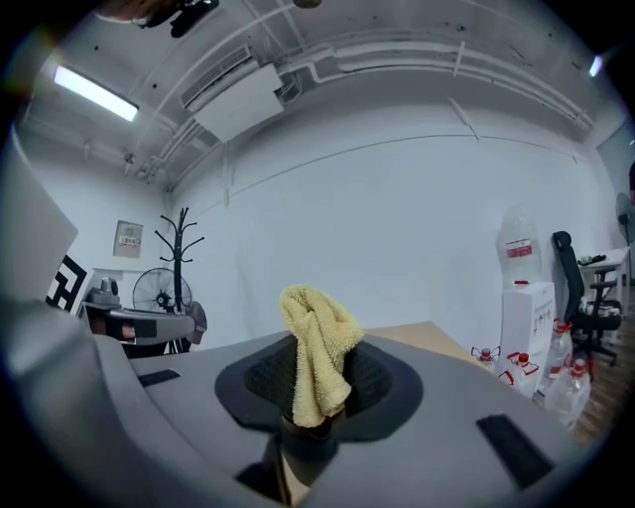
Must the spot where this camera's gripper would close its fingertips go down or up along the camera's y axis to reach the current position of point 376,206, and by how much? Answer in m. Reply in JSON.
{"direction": "up", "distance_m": 0.434}

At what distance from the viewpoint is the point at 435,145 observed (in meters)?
0.96

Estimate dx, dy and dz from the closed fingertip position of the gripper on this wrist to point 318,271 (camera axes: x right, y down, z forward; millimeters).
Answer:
(-1, 54, 1041)

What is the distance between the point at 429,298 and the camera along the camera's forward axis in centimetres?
87.3

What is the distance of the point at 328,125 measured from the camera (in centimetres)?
132.4

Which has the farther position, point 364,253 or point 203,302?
point 203,302

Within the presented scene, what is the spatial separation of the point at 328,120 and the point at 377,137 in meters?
0.62

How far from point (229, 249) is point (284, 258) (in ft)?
2.38

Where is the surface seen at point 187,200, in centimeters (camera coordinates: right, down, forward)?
(-231.2, -98.4, 203.9)

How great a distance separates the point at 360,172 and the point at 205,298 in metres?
2.15

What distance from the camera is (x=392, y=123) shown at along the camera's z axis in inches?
43.50

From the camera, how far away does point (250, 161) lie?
161.6 cm

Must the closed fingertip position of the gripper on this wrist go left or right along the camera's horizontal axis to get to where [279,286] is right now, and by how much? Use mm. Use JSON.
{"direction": "left", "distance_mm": 337}

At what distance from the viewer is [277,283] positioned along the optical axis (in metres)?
1.25

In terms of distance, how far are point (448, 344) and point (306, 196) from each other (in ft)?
4.59

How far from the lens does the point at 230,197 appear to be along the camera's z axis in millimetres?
1624

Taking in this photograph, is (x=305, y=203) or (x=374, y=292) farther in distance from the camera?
(x=305, y=203)

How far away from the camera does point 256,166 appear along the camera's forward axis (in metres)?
1.56

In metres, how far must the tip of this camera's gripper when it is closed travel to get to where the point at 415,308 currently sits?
1.06

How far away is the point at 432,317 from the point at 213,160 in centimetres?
334.2

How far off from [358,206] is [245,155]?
172.0 cm

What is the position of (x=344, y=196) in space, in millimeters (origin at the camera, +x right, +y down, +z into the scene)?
(199, -487, 1160)

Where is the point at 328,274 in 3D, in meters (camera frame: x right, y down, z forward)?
(0.066, 0.127, 1.120)

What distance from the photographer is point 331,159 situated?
4.093ft

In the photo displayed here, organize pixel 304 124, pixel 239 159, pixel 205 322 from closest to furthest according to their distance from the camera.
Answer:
pixel 205 322, pixel 304 124, pixel 239 159

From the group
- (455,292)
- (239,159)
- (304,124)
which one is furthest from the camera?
(239,159)

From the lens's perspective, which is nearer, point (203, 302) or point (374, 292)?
point (374, 292)
